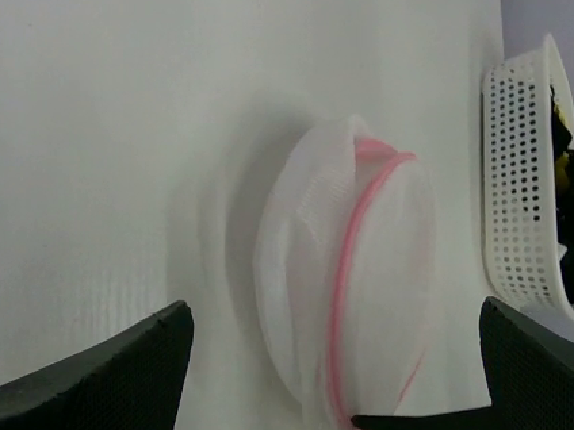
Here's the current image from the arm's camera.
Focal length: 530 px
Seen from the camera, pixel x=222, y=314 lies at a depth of 10.2 inches.
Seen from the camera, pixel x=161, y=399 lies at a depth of 4.9 inches.
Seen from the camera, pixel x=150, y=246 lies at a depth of 9.0 inches.
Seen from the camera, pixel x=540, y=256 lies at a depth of 21.7 inches.
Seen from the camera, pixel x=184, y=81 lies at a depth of 10.1 inches.
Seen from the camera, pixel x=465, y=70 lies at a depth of 24.7 inches.
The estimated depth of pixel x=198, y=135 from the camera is 10.2 inches.
